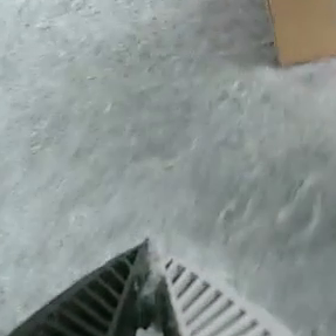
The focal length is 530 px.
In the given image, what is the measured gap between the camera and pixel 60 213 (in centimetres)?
26.0

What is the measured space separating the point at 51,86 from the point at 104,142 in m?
0.06

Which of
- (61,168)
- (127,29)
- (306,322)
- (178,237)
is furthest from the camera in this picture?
(127,29)

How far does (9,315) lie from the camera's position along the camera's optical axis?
236 mm

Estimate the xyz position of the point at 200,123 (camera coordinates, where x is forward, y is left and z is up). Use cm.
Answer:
(26.6, -1.7, 2.2)

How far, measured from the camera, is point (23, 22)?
14.44 inches

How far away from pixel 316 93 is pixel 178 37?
0.09 m

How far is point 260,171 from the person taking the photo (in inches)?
9.39

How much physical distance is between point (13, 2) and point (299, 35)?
0.750ft

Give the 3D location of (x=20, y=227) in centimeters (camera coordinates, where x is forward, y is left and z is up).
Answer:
(26.2, 7.3, -2.9)

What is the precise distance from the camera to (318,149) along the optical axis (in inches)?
9.30

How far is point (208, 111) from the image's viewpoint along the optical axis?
0.883 ft

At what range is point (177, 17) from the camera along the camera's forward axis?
1.053 ft

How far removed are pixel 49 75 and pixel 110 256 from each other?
0.14m

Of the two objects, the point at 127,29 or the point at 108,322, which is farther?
the point at 127,29

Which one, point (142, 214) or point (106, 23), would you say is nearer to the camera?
point (142, 214)

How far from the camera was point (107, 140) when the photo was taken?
279 millimetres

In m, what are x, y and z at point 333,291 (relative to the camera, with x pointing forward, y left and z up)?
(0.198, -0.062, -0.046)

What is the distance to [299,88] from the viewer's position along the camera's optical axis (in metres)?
0.26

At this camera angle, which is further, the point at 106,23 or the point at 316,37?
the point at 106,23

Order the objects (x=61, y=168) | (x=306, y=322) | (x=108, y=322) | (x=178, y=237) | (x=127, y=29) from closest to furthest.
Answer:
(x=108, y=322) → (x=306, y=322) → (x=178, y=237) → (x=61, y=168) → (x=127, y=29)

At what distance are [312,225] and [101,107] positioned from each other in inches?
5.42

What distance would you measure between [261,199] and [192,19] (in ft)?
0.45
